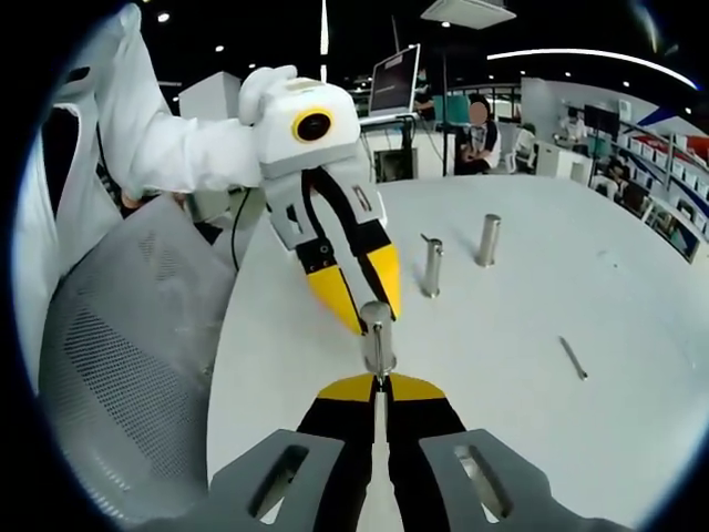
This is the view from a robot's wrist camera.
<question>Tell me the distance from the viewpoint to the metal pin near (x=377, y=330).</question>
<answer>5.6 inches</answer>
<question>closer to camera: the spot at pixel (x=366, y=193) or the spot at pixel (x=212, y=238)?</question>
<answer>the spot at pixel (x=366, y=193)</answer>
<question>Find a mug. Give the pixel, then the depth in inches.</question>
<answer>I don't see a mug.</answer>
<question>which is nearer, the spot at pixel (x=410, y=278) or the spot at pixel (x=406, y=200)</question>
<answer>the spot at pixel (x=410, y=278)</answer>
